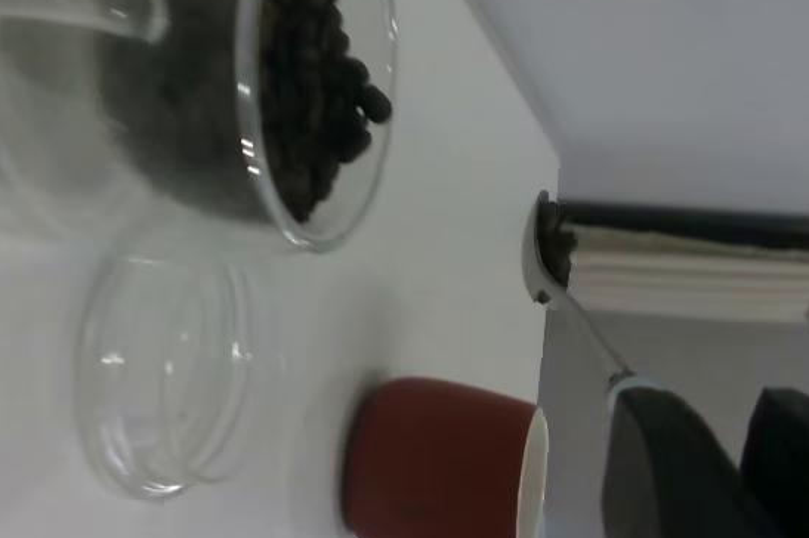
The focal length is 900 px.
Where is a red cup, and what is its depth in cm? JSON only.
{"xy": [447, 460], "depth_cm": 40.6}
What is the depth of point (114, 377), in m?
0.272
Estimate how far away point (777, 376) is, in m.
1.374
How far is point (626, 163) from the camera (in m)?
1.015
